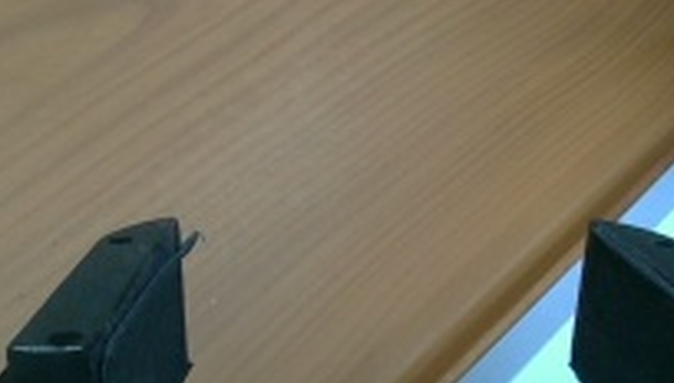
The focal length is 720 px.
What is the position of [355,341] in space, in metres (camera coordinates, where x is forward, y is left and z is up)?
(0.152, -0.004, -0.032)

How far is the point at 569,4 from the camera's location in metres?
0.213

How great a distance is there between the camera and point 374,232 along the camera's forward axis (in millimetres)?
166

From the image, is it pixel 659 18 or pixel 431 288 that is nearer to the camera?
pixel 431 288

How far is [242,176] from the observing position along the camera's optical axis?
169 mm

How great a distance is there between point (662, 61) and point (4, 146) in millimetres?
176

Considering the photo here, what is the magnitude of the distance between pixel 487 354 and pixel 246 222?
61 millimetres

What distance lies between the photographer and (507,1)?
8.29 inches

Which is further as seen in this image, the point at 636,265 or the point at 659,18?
the point at 659,18

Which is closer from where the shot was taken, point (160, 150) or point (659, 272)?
point (659, 272)

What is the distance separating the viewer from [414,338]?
0.154 m

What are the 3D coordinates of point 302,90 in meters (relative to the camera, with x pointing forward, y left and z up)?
(0.184, 0.009, 0.025)

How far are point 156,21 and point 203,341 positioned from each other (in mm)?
89

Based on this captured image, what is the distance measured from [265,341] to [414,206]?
0.049 meters

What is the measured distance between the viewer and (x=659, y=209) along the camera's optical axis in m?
0.183

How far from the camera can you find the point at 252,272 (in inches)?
6.16

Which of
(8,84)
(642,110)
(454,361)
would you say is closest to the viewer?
(454,361)

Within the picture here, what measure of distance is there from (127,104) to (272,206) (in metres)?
0.045

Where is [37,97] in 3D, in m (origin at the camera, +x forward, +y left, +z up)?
(0.172, 0.072, 0.023)

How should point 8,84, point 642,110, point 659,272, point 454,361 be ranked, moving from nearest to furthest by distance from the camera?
point 659,272 < point 454,361 < point 8,84 < point 642,110

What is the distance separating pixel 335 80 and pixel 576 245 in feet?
0.238

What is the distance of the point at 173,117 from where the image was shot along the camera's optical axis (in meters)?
0.174

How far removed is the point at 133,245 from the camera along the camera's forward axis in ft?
0.296
